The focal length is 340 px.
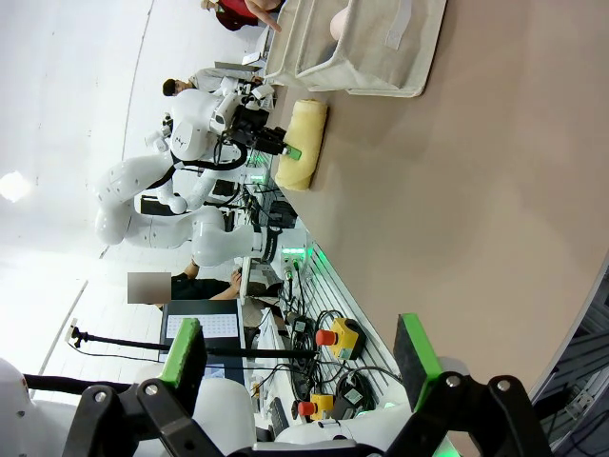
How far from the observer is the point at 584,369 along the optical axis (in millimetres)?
419

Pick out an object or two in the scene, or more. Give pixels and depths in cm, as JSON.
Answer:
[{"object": "basket", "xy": [381, 57], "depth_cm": 39.1}, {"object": "yellow towel", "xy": [303, 143], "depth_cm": 76.5}]

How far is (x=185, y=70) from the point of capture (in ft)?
13.340

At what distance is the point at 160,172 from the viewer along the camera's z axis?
0.836 metres

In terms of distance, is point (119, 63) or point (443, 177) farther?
point (119, 63)

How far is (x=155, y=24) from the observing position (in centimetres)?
369.6

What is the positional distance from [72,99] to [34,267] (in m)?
2.246

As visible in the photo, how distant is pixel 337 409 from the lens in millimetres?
743

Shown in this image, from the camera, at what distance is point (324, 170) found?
73.8cm

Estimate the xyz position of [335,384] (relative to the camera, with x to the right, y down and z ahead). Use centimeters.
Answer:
(8.2, 40.4, 87.5)

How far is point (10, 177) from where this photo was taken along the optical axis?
3.268 meters

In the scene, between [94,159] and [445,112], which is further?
[94,159]

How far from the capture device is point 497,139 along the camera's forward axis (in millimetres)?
294

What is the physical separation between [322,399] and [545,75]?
33.54 inches

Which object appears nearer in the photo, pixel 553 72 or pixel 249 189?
pixel 553 72

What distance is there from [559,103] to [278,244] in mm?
1008

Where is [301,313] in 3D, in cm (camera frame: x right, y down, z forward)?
(-1.4, 27.2, 117.1)

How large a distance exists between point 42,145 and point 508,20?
5077mm
